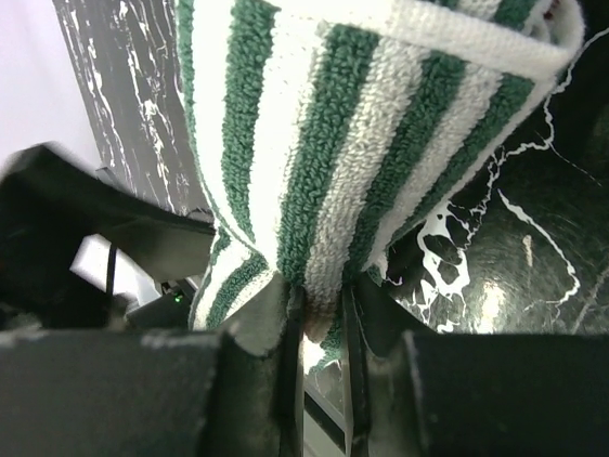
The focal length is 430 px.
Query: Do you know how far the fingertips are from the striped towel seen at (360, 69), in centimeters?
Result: Approximately 8.6 centimetres.
